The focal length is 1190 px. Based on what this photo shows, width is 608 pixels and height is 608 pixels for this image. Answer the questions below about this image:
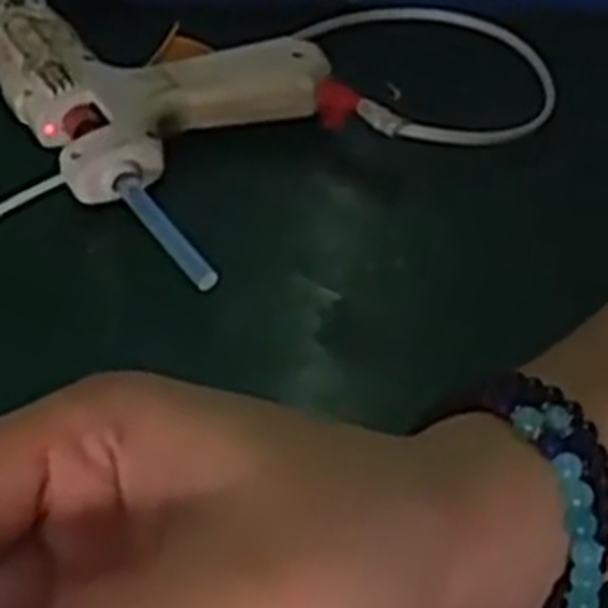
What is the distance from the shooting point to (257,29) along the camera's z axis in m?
0.534

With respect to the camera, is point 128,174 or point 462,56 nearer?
point 128,174

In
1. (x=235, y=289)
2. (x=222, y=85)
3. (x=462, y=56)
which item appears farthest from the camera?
(x=462, y=56)

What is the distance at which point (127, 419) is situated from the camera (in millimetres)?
211

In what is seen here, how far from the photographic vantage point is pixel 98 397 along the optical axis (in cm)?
21.2

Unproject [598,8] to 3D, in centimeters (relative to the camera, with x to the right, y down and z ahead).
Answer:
(13.3, -13.4, 52.5)

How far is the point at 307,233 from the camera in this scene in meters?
0.429

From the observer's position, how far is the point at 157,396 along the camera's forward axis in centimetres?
21.6

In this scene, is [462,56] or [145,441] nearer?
[145,441]

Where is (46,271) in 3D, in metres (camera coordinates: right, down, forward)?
(-0.089, -0.011, 0.414)

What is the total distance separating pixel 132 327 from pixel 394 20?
0.206 metres

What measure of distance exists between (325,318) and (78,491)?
20.8cm

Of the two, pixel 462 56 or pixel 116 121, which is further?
pixel 462 56

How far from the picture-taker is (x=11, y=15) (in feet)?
1.570

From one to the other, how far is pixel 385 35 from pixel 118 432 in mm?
343

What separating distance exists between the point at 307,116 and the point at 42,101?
0.101 meters

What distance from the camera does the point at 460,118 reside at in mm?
464

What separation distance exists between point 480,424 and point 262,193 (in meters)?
0.208

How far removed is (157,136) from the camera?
434 mm

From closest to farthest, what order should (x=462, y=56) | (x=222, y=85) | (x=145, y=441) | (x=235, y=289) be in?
1. (x=145, y=441)
2. (x=235, y=289)
3. (x=222, y=85)
4. (x=462, y=56)

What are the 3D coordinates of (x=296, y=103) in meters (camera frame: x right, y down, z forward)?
(-0.003, -0.078, 0.458)

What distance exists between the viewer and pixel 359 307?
413 millimetres
